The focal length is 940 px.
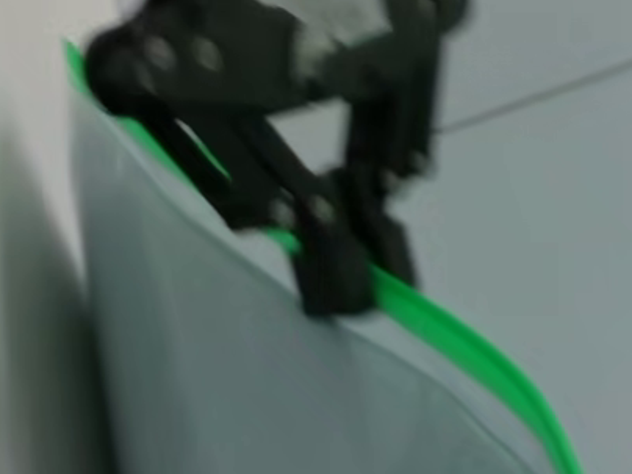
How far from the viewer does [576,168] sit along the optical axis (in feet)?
1.769

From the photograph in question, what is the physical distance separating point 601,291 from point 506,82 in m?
0.148

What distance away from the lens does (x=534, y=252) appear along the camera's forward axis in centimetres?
51.3

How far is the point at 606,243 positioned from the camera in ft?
1.686

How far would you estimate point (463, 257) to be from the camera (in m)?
0.516

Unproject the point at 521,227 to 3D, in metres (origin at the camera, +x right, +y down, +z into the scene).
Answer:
(0.114, -0.005, 0.521)

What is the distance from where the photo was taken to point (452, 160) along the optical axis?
0.548 m

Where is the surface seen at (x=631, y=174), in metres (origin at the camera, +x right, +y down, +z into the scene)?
(0.180, -0.036, 0.535)

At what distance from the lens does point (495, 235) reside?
0.520 m

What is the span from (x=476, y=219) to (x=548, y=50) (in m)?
0.132

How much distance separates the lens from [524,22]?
0.594 m

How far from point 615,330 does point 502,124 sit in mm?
142

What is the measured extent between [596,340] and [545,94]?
164 millimetres

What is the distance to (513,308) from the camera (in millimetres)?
497

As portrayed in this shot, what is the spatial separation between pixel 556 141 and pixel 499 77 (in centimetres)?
5.6

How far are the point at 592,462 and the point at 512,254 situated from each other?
12.0 cm

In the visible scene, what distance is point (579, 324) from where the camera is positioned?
0.488 metres

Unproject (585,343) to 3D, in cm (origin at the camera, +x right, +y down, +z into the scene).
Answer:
(13.8, 5.4, 48.2)
